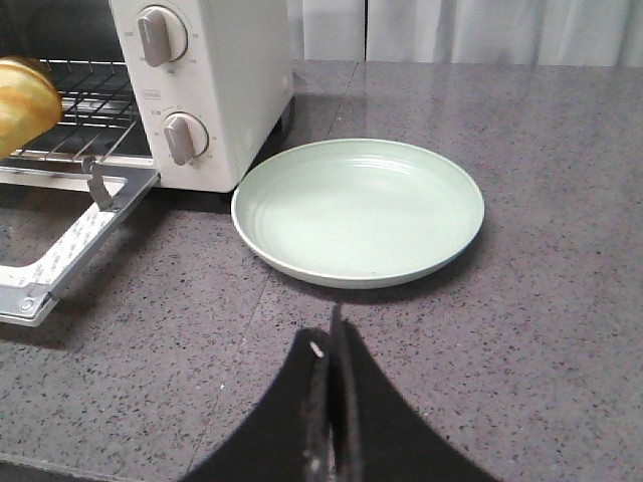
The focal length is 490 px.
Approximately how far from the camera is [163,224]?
41.8 centimetres

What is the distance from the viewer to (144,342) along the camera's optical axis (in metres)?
0.32

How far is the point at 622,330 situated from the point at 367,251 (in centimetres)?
17.0

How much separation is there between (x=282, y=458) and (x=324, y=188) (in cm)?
38.2

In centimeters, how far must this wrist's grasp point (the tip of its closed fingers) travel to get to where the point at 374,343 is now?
19.7

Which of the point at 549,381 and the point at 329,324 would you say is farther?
the point at 329,324

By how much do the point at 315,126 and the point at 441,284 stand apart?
0.28 meters

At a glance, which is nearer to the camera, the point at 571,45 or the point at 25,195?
the point at 25,195

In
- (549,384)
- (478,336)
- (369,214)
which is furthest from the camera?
(369,214)

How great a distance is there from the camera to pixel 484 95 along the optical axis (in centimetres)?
60.2

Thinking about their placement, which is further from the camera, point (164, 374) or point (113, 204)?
point (113, 204)

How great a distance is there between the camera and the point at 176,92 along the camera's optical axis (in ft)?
1.17

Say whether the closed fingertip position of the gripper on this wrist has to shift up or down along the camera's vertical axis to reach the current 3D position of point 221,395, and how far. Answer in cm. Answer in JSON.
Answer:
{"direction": "down", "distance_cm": 6.2}

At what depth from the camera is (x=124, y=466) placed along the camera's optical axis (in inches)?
9.94

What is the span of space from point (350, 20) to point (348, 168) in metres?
0.33

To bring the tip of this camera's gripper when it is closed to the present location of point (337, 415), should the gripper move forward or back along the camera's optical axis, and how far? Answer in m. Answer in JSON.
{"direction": "back", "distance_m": 0.023}

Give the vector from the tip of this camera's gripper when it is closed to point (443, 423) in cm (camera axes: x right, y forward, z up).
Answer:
(6.3, 14.7, -7.1)

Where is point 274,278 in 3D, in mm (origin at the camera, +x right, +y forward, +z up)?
(-32, 359, -36)

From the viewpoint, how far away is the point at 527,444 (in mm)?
253

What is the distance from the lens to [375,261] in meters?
0.36

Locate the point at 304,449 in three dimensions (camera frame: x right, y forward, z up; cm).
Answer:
(-0.2, 6.8, -3.0)

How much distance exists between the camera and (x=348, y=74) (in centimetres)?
67.9

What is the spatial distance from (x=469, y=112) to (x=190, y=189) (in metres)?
0.34

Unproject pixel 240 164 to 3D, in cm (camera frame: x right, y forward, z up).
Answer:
(-6.4, 40.5, 5.3)

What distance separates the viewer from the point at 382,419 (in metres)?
0.07

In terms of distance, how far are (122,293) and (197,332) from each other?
7.2 centimetres

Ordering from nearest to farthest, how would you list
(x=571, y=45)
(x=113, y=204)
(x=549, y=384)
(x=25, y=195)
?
1. (x=549, y=384)
2. (x=113, y=204)
3. (x=25, y=195)
4. (x=571, y=45)
